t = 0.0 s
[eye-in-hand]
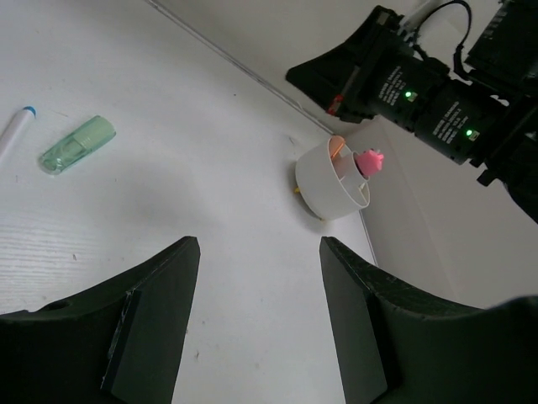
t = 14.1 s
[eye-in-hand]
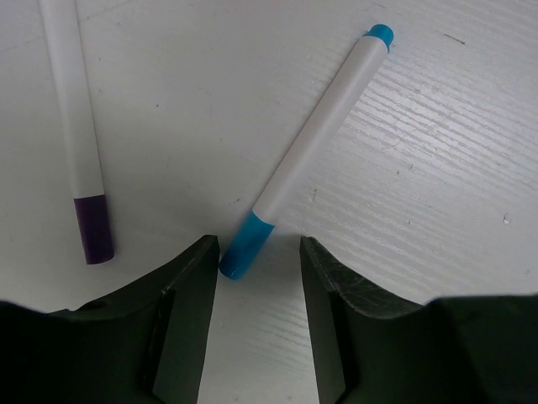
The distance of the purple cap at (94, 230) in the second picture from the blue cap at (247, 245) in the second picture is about 7 centimetres.
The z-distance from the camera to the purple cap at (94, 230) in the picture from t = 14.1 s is 14 centimetres.
